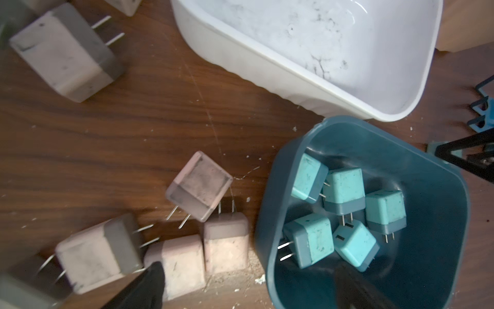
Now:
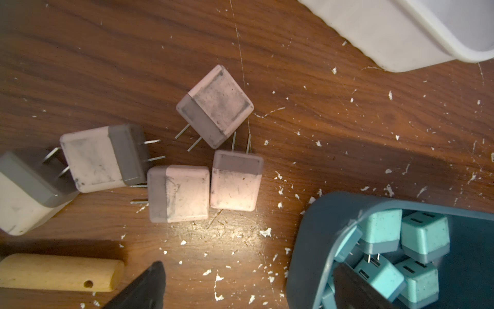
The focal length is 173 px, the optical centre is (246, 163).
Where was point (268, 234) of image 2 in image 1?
[264, 280]
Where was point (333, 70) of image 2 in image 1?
[294, 129]
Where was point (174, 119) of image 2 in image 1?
[162, 198]
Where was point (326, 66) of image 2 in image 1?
[287, 126]
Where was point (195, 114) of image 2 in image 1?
[183, 197]
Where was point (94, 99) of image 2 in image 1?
[84, 198]
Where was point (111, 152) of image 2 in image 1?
[108, 249]
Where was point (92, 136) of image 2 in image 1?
[88, 239]
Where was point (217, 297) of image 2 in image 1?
out of view
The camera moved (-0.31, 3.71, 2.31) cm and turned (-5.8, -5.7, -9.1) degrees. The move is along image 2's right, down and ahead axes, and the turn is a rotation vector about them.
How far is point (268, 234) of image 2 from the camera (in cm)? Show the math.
In image 1: (264, 280)
Lens distortion: small, but non-square pixels can throw off triangulation
Depth ≈ 18.4 cm
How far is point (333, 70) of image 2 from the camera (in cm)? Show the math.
In image 1: (294, 129)
Lens distortion: small, but non-square pixels can throw off triangulation
Depth ≈ 16.7 cm
